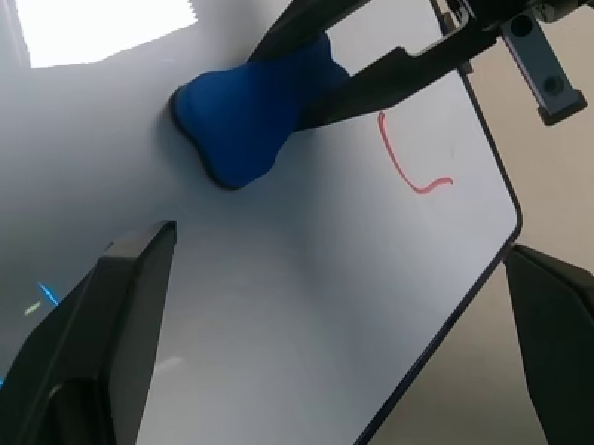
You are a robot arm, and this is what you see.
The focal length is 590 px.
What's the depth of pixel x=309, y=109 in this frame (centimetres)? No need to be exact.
Looks like 22 centimetres.
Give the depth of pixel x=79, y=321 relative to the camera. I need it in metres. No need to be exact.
Roughly 0.09 metres.
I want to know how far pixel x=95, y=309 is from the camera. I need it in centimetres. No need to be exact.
Pixel x=95, y=309 sits about 9 centimetres away.
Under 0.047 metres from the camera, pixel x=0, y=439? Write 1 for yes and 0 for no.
0
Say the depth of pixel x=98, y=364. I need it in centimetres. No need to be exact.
Depth: 8 centimetres.
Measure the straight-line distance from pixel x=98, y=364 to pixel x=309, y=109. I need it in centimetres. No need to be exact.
About 16 centimetres.
